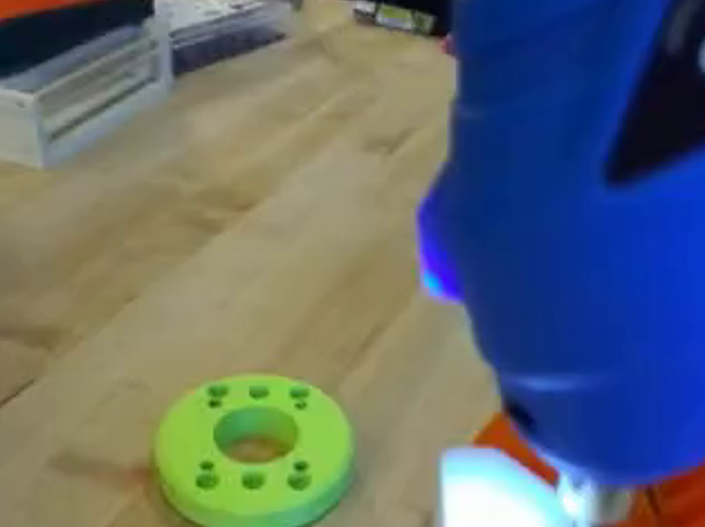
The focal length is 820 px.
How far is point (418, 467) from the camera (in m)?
0.391
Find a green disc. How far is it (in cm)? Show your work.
Pixel: (254, 436)
Edge pixels: (156, 455), (353, 455)
Size in the image = 353 − 156 = 197 px
Physical size ≈ 8.6 cm
Distance from the camera = focal length × physical size / size in the image = 820 × 8.6 / 197 = 35.8 cm
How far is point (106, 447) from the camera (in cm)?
38.0
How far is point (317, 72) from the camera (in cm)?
79.0
